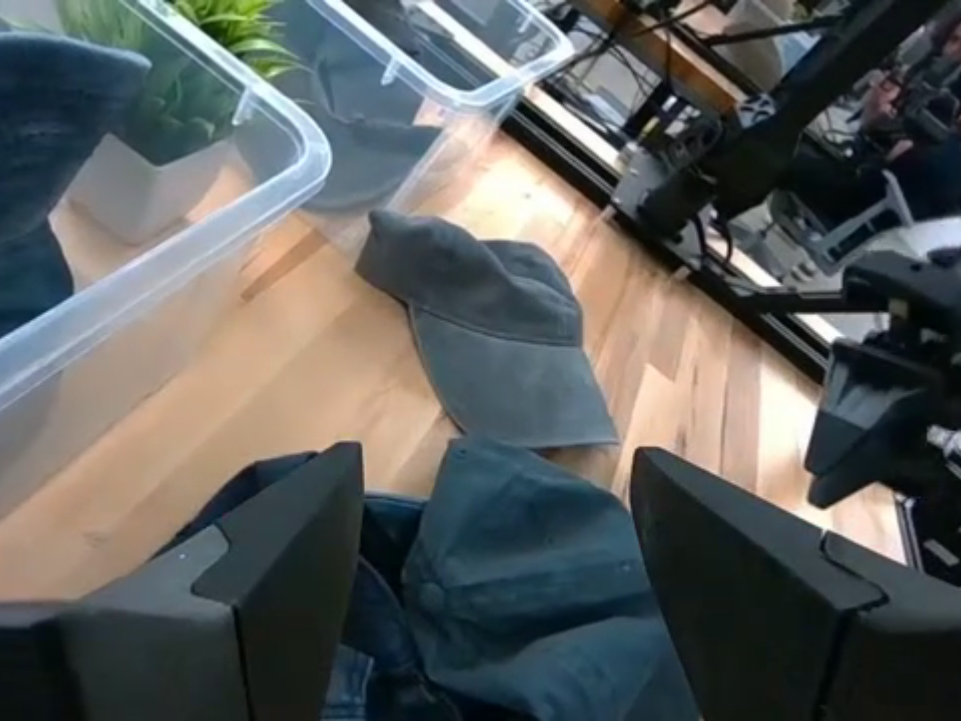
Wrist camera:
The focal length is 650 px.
Can I get the width of the grey cap? Give it in mm. Answer in JSON.
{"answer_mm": 179}
Tell me the distance from the viewpoint to the grey cap. Give it in mm. Answer in JSON.
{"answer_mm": 440}
